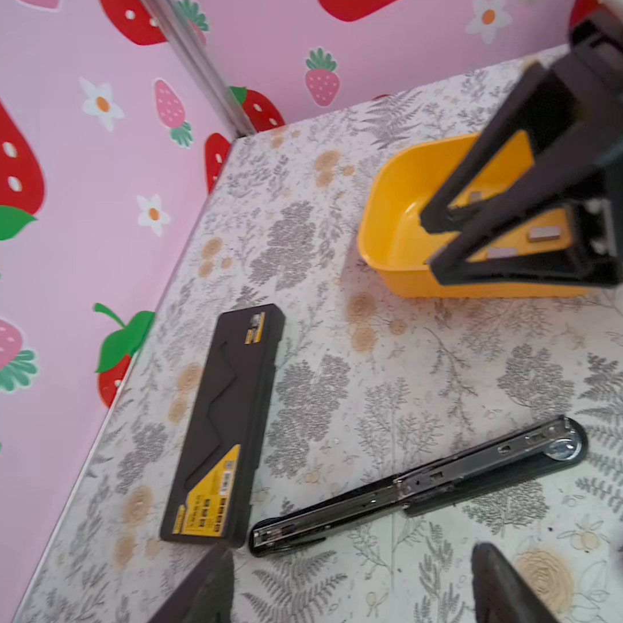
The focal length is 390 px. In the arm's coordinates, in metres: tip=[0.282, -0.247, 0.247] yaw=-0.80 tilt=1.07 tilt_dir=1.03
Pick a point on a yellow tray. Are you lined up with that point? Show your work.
Yellow tray: at (396, 244)
Spot straight below the gripper: (491, 580)
Error right in the image ≈ -0.046 m
Error up in the image ≈ 0.321 m
Image right, in the arm's axes = (cos(yaw), sin(yaw)) = (cos(-0.80), sin(-0.80)) = (0.697, -0.717)
Image up, in the arm's axes = (-sin(yaw), cos(yaw)) = (0.717, 0.697)
Move = error right · image right + error up · image up = -0.046 · (0.697, -0.717) + 0.321 · (0.717, 0.697) = (0.198, 0.257) m
New position = tip + move = (0.282, -0.247) + (0.198, 0.257) = (0.480, 0.010) m
Distance to move = √(0.198² + 0.257²) = 0.324 m
Lined up (within 0.02 m)? 0.324 ≥ 0.02, so no
